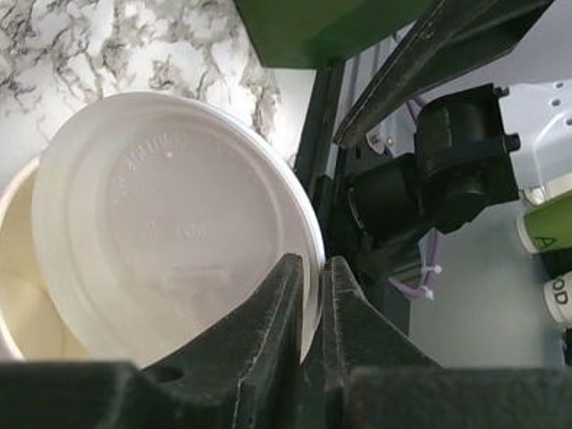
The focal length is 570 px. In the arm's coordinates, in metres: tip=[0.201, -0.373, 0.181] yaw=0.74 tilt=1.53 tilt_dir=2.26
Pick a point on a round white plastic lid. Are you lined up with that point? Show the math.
Round white plastic lid: at (167, 207)
Going straight down, the gripper lands at: (312, 271)
Gap right in the picture ≈ -0.026 m
Gap up in the picture ≈ 0.022 m
Picture right, in the arm's axes = (cos(yaw), sin(yaw)) = (cos(0.74), sin(0.74)) = (0.738, 0.674)
Picture up, in the arm's axes = (-sin(yaw), cos(yaw)) = (-0.674, 0.738)
Move = gap right · picture right + gap up · picture up = -0.026 · (0.738, 0.674) + 0.022 · (-0.674, 0.738) = (-0.034, -0.001) m
New position = tip + move = (0.201, -0.373) + (-0.034, -0.001) = (0.167, -0.374) m
Distance to move = √((-0.034)² + (-0.001)²) = 0.034 m
Lined up (within 0.02 m)? 0.034 ≥ 0.02, so no
